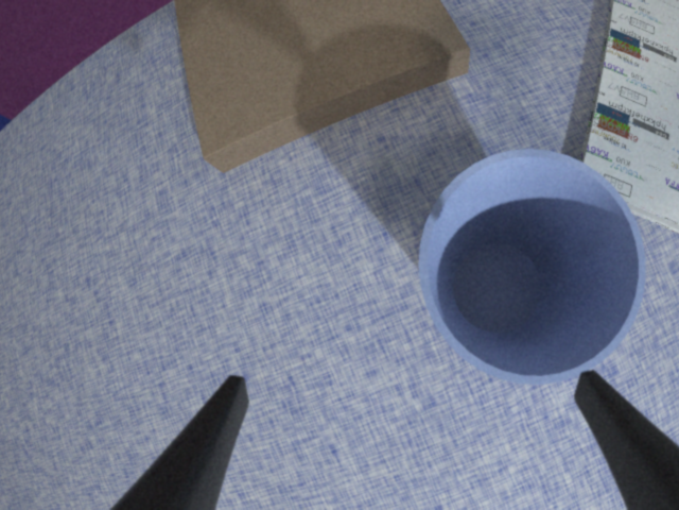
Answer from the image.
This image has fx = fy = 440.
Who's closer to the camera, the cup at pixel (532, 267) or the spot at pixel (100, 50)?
the cup at pixel (532, 267)
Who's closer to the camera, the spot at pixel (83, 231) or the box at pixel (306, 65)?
the box at pixel (306, 65)
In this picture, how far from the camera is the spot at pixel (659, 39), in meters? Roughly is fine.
0.23 meters
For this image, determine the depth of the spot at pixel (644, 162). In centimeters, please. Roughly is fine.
22 centimeters
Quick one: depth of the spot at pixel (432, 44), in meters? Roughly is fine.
0.24 meters
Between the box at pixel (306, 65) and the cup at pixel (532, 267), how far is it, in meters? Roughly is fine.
0.19 meters
